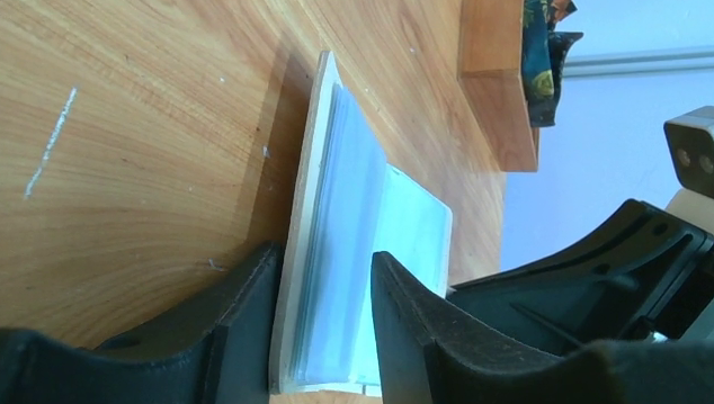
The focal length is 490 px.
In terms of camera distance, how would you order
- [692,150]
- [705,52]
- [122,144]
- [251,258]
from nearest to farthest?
1. [122,144]
2. [251,258]
3. [692,150]
4. [705,52]

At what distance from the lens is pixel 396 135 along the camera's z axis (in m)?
0.268

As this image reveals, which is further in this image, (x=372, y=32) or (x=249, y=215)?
(x=372, y=32)

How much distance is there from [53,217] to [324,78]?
93 mm

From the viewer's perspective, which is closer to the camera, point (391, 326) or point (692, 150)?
point (391, 326)

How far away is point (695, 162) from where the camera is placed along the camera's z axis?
263 mm

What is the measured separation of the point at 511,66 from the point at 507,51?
0.57 inches

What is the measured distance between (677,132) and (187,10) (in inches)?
10.24

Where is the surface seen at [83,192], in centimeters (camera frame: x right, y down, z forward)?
(-5.3, -0.2, 9.0)

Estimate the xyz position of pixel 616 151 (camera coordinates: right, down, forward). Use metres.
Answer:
(0.416, -0.082, 0.812)

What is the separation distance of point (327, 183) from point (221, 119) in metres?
0.042

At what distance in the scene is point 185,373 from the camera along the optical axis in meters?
0.063

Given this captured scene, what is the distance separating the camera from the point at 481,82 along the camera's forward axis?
414 mm

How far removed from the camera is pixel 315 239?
15.1cm

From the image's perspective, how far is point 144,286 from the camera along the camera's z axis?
10.6 cm

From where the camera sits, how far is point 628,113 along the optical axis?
82.4cm

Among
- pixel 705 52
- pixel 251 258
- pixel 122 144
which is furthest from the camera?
pixel 705 52

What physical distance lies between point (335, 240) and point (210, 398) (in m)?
0.092

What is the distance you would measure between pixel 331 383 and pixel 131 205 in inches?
3.87

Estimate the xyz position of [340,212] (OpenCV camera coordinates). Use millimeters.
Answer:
(-6, 4, 168)

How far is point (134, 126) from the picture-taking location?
101 millimetres

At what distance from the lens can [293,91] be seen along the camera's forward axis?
16.3 centimetres
